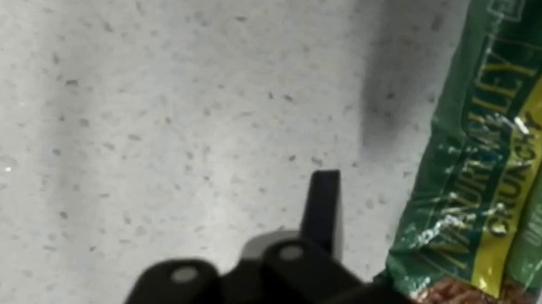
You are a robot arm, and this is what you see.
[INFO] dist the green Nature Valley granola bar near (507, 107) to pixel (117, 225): 0.125 m
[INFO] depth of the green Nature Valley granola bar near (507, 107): 0.137 m
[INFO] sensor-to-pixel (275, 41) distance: 0.168 m
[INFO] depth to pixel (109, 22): 0.177 m
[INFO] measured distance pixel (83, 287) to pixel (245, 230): 0.060 m
